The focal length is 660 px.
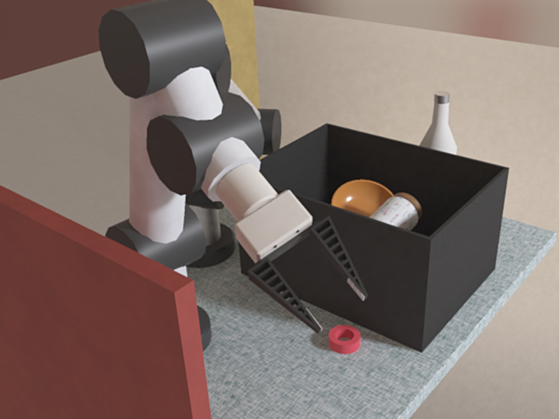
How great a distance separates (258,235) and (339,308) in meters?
0.423

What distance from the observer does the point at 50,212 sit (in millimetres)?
608

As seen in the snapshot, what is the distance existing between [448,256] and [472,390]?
1.214 meters

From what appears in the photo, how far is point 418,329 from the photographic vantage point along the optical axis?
3.525 ft

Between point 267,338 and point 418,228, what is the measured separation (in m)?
0.422

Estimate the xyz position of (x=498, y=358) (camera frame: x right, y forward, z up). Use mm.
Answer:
(742, 2233, -505)

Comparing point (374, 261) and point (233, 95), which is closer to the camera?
point (233, 95)

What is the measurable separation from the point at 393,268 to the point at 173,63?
0.489m

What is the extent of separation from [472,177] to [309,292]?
373mm

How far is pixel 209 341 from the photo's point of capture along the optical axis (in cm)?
112.9

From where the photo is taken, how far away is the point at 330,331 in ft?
3.673

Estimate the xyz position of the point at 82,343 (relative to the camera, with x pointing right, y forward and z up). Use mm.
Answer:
(-191, 639, -130)

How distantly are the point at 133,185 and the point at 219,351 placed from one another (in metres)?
0.343

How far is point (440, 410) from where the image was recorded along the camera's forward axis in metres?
2.043

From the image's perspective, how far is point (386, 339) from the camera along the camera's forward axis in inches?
44.23

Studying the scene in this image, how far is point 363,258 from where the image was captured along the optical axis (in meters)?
1.087

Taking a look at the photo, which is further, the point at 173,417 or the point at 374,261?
the point at 374,261

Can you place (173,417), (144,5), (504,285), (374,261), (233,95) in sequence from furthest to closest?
(504,285) → (374,261) → (233,95) → (144,5) → (173,417)

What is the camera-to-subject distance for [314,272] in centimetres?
117.8

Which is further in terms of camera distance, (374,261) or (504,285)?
(504,285)

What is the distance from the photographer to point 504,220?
1453 mm

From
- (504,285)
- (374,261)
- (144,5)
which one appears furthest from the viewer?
(504,285)

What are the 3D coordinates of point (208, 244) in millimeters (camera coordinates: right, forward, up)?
(-145, 1346, -71)
